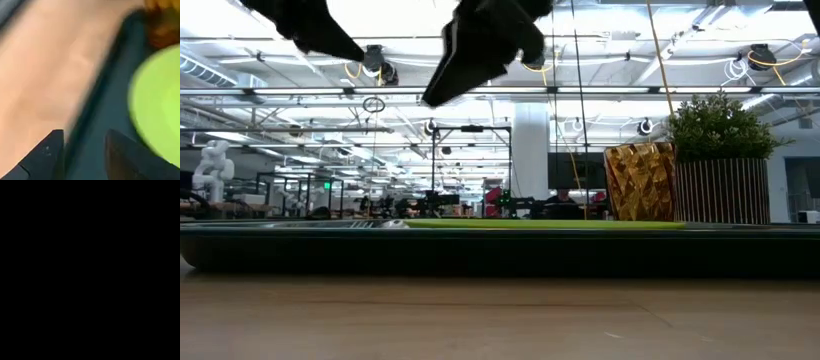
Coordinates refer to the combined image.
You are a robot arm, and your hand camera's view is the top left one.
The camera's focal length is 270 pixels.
Query: how far away is the spot at x=108, y=136 from the camera in this shot
Give it in mm. A rough figure will do.
Result: 100mm
Query: Depth of the spot at x=34, y=60 from the viewer? Give it in mm. A rough figure will do.
Result: 503mm
Query: how far away is the spot at x=79, y=144 from the spot at x=119, y=57
Give it in mm. A rough figure will do.
Result: 185mm
Query: Is the camera more than 1000mm away from the spot at x=119, y=111? Yes or no?
Result: No
Query: Could you estimate how much farther the spot at x=159, y=17 is from the camera than the spot at x=79, y=144? Give it in mm. A rough figure will do.
Result: 67mm
